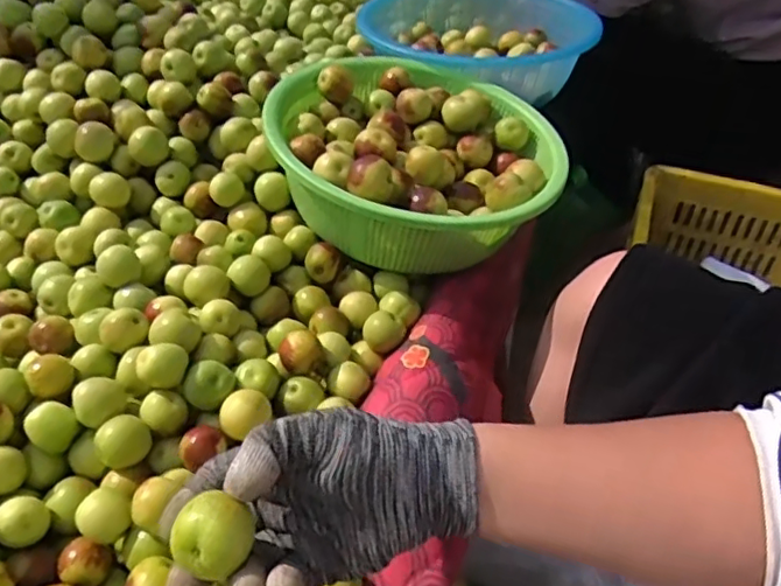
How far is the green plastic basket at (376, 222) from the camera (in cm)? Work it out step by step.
Edges: (271, 153), (567, 155)
Actual size ~ 27.5 cm
Size in pixels = sqrt((567 - 271)**2 + (155 - 153)**2) = 296 px
Focal length ~ 660 px
Distance = focal length * actual size / size in pixels = 660 * 27.5 / 296 = 61.3 cm
